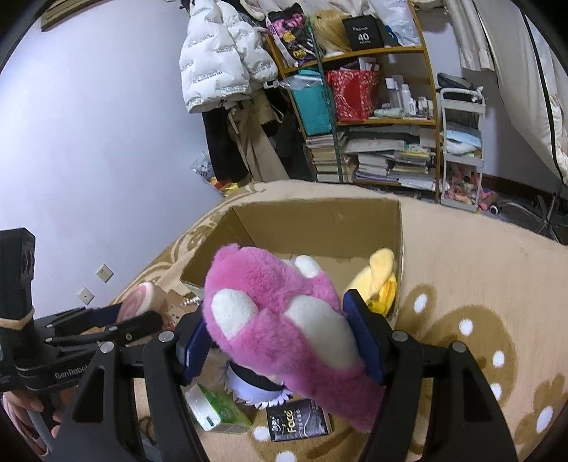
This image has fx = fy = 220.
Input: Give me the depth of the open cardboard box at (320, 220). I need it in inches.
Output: 11.2in
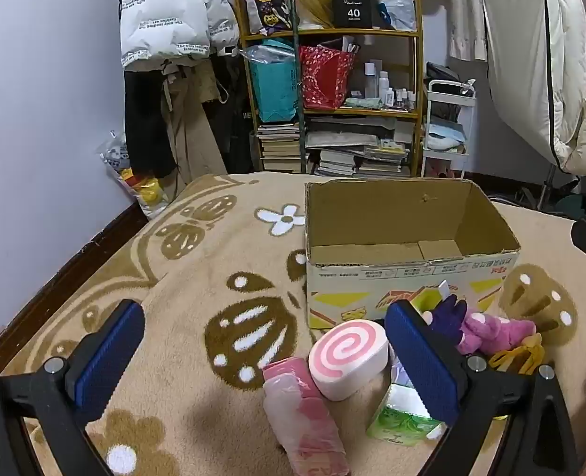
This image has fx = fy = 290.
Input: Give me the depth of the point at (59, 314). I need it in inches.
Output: 13.4in
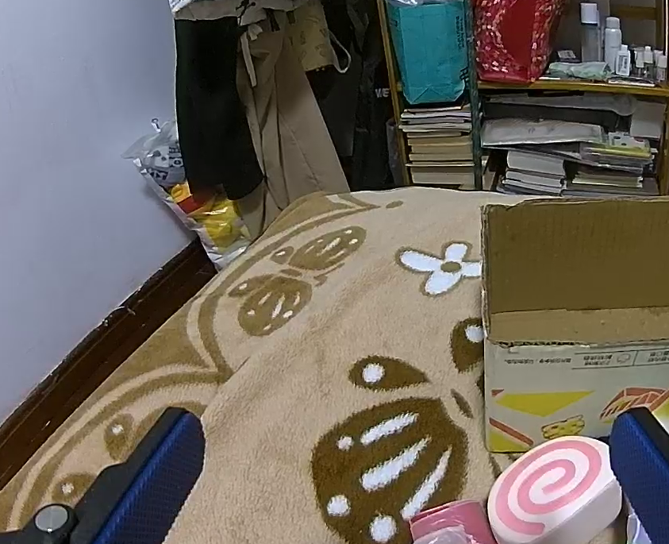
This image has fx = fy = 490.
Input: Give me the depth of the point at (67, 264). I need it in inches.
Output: 42.5in
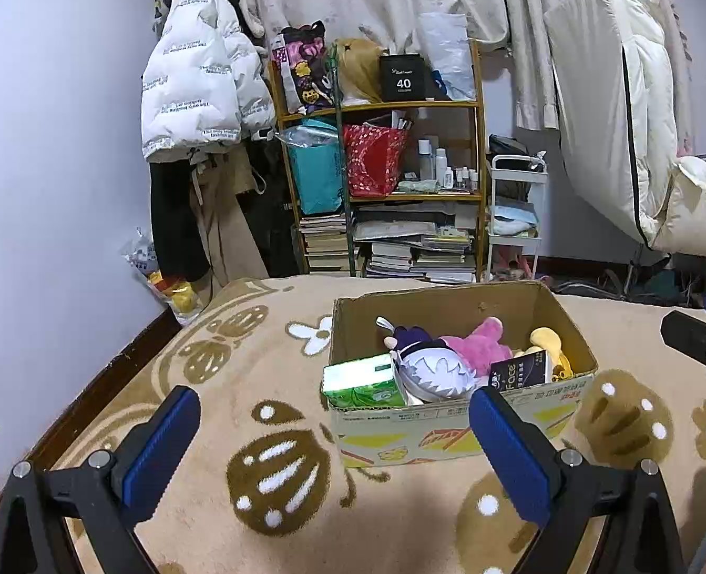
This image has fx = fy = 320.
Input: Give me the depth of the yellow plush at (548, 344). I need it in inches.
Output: 11.1in
